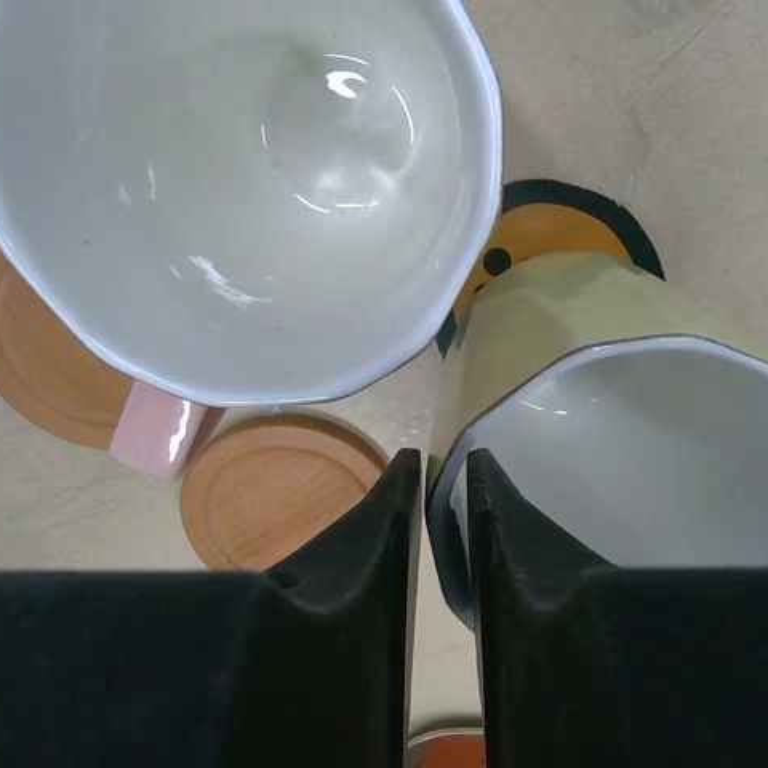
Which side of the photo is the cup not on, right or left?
Right.
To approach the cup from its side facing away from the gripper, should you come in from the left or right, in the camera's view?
Left.
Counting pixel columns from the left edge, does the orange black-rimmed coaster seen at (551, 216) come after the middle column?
Yes.
